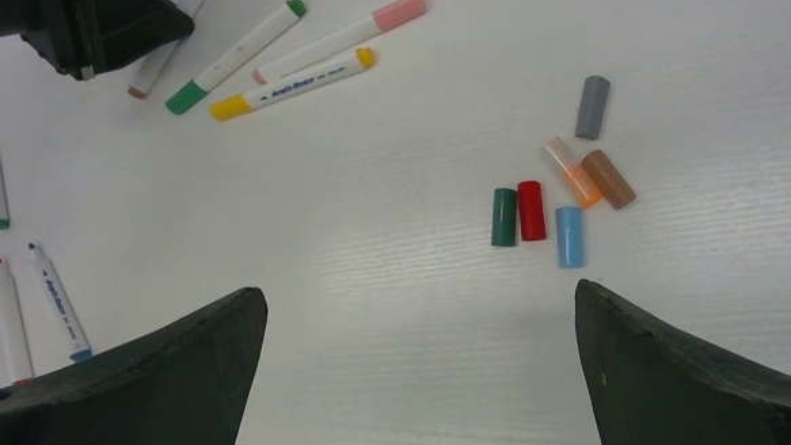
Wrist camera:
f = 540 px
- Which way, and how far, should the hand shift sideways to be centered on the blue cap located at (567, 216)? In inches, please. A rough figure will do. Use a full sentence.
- Lining my fingers up with the blue cap located at (567, 216) takes a sideways move of 3in right.
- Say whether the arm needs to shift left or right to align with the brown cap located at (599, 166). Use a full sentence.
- In the photo, the brown cap located at (599, 166) is found to the right of the gripper.
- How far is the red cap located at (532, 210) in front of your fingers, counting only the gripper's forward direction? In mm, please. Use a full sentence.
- For the fingertips to be even with the red cap located at (532, 210), the arm must advance 102mm.
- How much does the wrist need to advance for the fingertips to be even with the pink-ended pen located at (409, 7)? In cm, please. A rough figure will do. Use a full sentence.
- The fingertips would draw level with the pink-ended pen located at (409, 7) after a forward move of 22cm.
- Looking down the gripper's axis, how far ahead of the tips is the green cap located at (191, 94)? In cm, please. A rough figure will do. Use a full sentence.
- The remaining forward travel before the fingers are even with the green cap located at (191, 94) is 23cm.
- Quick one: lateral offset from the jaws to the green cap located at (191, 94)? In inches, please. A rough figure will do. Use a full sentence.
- The TCP must translate sideways to align with the green cap located at (191, 94), by 6in left.
